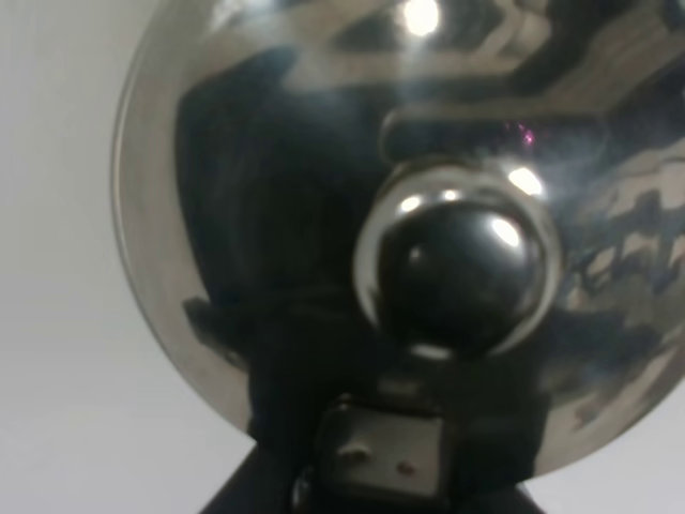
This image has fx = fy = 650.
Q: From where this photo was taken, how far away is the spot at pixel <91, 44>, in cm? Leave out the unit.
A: 26.7
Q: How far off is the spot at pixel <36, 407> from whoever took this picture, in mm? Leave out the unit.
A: 262
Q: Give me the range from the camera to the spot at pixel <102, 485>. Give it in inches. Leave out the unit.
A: 10.4
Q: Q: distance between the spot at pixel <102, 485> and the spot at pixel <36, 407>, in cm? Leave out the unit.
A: 4.1
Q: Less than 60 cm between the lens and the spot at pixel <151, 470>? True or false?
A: True
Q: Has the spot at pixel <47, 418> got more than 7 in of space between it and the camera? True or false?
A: True
